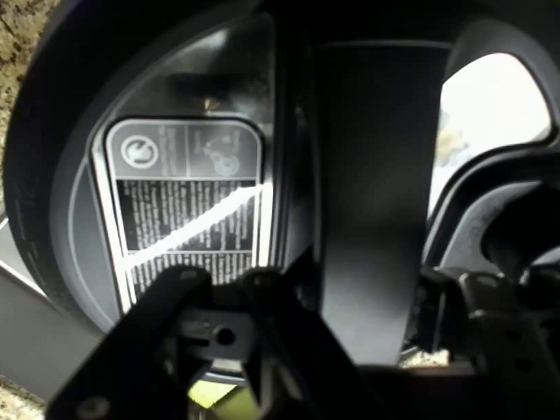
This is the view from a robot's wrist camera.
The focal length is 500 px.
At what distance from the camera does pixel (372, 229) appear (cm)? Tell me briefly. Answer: 13.3cm.
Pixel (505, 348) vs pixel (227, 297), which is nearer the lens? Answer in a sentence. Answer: Pixel (505, 348) is the nearer one.
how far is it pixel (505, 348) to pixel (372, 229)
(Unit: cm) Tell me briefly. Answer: Approximately 4.6cm.
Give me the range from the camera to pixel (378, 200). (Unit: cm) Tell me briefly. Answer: 13.2cm, roughly.
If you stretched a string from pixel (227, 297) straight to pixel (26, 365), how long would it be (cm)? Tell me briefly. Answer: Looks like 55.1cm.
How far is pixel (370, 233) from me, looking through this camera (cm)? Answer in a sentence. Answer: It's roughly 13.3cm from the lens.
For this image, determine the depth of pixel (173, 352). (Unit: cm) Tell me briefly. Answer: 10.0cm from the camera.
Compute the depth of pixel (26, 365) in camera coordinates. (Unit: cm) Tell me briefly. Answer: Close to 56.4cm.
